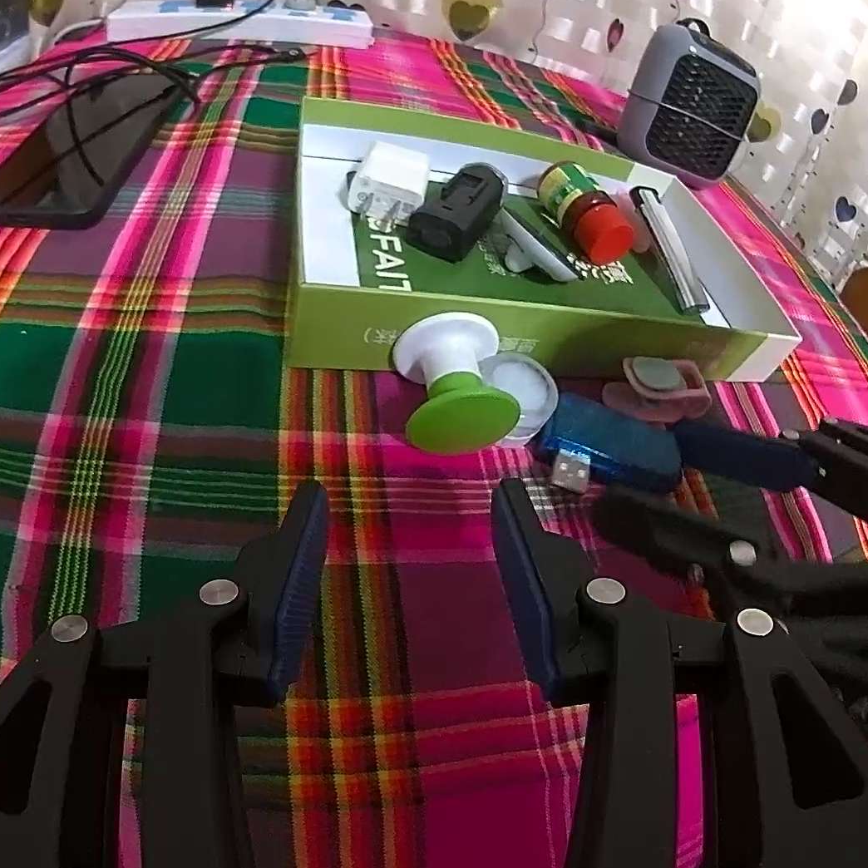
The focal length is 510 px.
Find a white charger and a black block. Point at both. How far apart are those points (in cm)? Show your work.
White charger: at (384, 177), depth ≈ 21.3 cm
Black block: at (456, 209), depth ≈ 20.7 cm
Difference in the image plane ≈ 3.5 cm
Depth difference = 21.3 − 20.7 = 0.6 cm
Total distance = √(difference in the image plane² + depth difference²) = √(3.5² + 0.6²) = 3.6 cm
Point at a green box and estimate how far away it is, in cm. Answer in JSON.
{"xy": [749, 356], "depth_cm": 20.1}
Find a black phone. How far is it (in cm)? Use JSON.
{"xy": [76, 153], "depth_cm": 20.2}
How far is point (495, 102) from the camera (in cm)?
39.0
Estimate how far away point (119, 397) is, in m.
0.14
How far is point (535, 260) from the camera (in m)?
0.20
